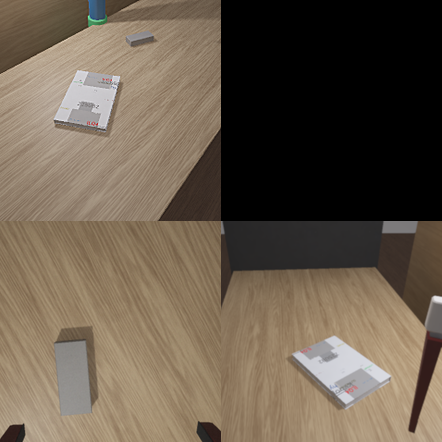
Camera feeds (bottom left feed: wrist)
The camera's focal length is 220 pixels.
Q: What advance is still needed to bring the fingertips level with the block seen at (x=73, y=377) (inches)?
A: About 7.3 inches, forward only.
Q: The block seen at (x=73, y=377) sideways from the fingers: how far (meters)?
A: About 0.037 meters to the left.
